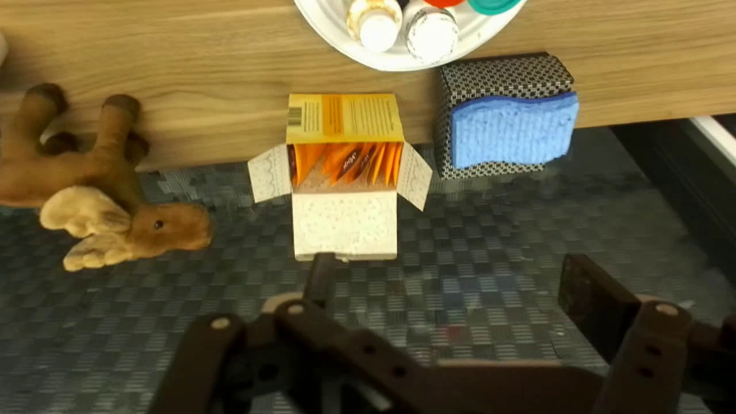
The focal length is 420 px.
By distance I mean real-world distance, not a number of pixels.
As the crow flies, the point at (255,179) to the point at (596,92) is 0.380 m.
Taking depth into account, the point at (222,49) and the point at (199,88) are 0.052 m apart.
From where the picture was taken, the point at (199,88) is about 0.426 m away.
